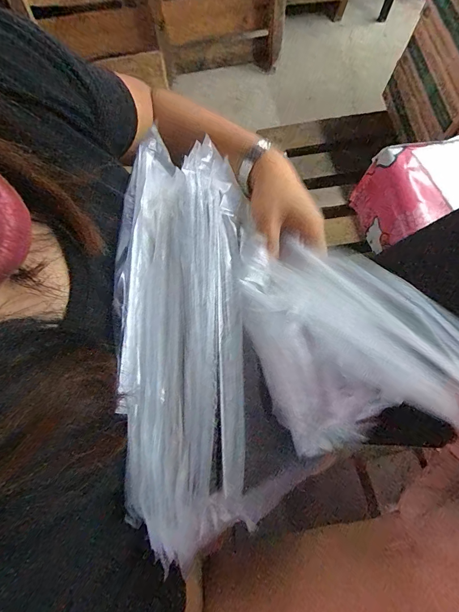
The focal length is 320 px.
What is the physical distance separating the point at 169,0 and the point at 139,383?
160.1 centimetres

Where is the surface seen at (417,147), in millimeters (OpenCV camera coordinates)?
(264, -224, 456)

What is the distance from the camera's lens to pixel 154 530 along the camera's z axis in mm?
208

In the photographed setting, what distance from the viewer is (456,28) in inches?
34.73

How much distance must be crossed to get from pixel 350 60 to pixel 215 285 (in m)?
1.756

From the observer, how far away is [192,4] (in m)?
1.281

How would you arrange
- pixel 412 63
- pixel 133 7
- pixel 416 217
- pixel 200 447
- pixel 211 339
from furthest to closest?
1. pixel 133 7
2. pixel 412 63
3. pixel 416 217
4. pixel 211 339
5. pixel 200 447

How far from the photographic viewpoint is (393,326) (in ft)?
0.736

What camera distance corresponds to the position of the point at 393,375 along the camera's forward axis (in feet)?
0.714

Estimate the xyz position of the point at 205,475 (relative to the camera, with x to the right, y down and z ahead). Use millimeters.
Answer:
(-17, 120, 228)

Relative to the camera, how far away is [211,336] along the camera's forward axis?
0.259 meters

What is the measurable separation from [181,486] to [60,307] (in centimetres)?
14.7

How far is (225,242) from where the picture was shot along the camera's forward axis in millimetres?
288

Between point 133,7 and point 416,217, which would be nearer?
point 416,217

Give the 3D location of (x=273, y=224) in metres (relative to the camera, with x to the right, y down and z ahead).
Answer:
(0.045, -0.083, 0.329)

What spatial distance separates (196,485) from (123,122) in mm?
364

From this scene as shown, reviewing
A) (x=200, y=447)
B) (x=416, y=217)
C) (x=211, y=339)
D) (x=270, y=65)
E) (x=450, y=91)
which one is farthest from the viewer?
(x=270, y=65)

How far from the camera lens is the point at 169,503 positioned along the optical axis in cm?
21.8

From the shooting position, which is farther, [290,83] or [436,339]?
[290,83]

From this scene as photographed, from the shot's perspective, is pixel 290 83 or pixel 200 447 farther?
pixel 290 83

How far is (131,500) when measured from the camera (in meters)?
0.213

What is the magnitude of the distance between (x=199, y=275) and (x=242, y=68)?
157.7 cm

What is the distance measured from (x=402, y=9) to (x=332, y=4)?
13.65 inches
